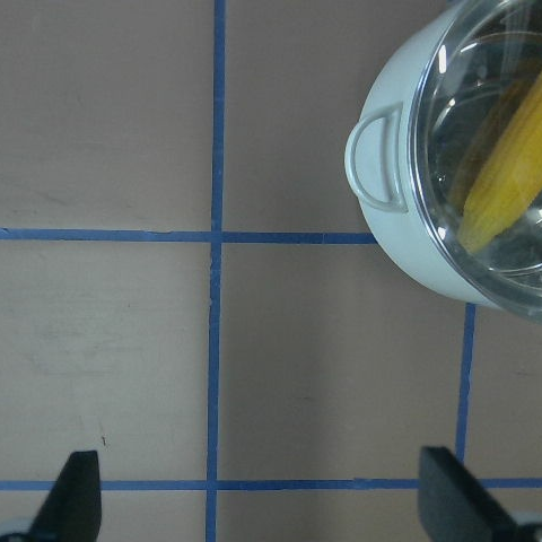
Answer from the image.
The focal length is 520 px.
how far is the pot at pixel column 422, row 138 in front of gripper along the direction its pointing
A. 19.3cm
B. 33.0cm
A.
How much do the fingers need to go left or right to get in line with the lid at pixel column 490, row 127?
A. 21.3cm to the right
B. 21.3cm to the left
A.
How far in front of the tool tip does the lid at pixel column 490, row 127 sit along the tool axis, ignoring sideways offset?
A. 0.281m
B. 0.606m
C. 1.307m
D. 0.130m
A.
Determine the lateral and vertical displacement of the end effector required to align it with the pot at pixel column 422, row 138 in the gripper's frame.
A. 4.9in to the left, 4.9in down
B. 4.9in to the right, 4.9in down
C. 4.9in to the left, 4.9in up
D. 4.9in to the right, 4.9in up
D.
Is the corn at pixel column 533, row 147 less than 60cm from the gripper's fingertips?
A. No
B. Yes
B.
